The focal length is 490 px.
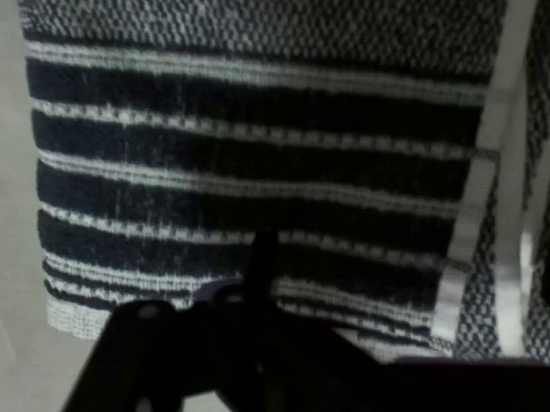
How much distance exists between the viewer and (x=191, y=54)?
0.529ft

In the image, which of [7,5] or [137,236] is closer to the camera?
[137,236]

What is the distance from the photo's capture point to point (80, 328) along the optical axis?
20.1cm

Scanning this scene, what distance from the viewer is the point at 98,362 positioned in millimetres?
95

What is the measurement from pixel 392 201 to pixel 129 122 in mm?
94

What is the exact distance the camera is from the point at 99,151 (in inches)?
7.16

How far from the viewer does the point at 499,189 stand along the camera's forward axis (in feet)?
0.486

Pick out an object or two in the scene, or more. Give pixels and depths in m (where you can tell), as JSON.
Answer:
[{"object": "pale edging", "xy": [509, 266], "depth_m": 0.150}, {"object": "striped band", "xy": [250, 159]}]

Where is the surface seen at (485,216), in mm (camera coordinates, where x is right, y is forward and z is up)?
(67, 151, -3)

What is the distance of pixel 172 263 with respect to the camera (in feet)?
0.601

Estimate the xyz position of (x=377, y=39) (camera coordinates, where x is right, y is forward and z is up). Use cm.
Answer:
(3.1, 14.6, 5.1)

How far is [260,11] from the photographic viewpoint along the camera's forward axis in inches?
5.86

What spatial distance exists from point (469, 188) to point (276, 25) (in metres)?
0.079

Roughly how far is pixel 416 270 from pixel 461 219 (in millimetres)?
23

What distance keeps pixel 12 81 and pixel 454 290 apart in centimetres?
21.0

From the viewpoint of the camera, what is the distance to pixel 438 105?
14.8 cm

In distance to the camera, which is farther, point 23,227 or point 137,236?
point 23,227

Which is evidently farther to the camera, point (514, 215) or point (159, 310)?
point (514, 215)
